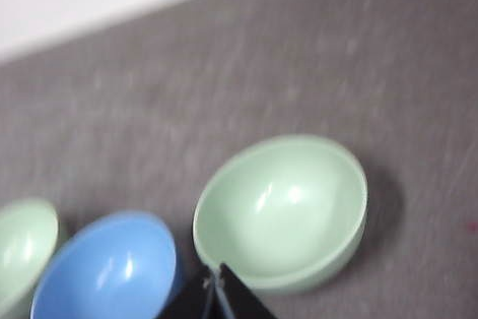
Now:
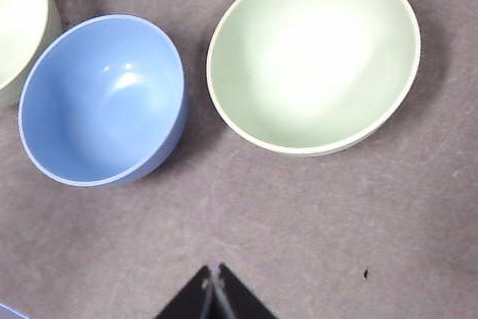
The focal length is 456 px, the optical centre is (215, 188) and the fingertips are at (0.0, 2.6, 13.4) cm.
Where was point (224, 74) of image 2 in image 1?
[209, 237]
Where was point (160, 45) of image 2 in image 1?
[156, 234]
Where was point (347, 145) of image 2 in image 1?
[330, 267]
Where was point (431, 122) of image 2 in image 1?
[406, 241]
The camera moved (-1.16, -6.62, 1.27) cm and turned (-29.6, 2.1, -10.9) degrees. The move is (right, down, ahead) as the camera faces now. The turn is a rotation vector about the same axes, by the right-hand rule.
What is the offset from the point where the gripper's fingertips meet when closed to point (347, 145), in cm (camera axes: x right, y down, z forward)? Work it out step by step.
Same point in image 1: (330, 267)
Lens distortion: small
With the camera's turn undone = (330, 267) rotated by (29.6, -2.1, 10.9) degrees = (322, 46)
Disparity in y = 46 - 145 = -99 px
Pixels from centre = 46 - 188 = -142 px
Depth = (focal length * move down - pixels from centre * move ahead) / disparity = (456 * (-6.62) - (-142) * 1.27) / (-99) = (-3018.72 - (-180.34)) / (-99) = -2838.38 / (-99) = 28.7 cm
Right of the camera = (x - centre x) * depth / focal length = (347 - 215) * 28.7 / 456 = 8.3 cm
Down from the camera = (y - centre y) * depth / focal length = (145 - 188) * 28.7 / 456 = -2.7 cm
From the fingertips = (right, down, depth) - fingertips = (8.3, -2.7, 28.7) - (0.0, 2.6, 13.4) = (8.3, -5.3, 15.3) cm
Between the fingers? no
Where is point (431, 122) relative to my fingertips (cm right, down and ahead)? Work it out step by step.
Same point in image 1: (406, 241)
Lens distortion: small
With the camera's turn undone = (406, 241) rotated by (29.6, -2.1, 10.9) degrees = (406, 35)
Disparity in y = 35 - 122 = -87 px
Pixels from centre = 35 - 188 = -153 px
Depth = (focal length * move down - pixels from centre * move ahead) / disparity = (456 * (-6.62) - (-153) * 1.27) / (-87) = (-3018.72 - (-194.31)) / (-87) = -2824.41 / (-87) = 32.5 cm
Right of the camera = (x - centre x) * depth / focal length = (431 - 215) * 32.5 / 456 = 15.4 cm
Down from the camera = (y - centre y) * depth / focal length = (122 - 188) * 32.5 / 456 = -4.7 cm
From the fingertips = (right, down, depth) - fingertips = (15.4, -4.7, 32.5) - (0.0, 2.6, 13.4) = (15.4, -7.3, 19.1) cm
Between the fingers? no
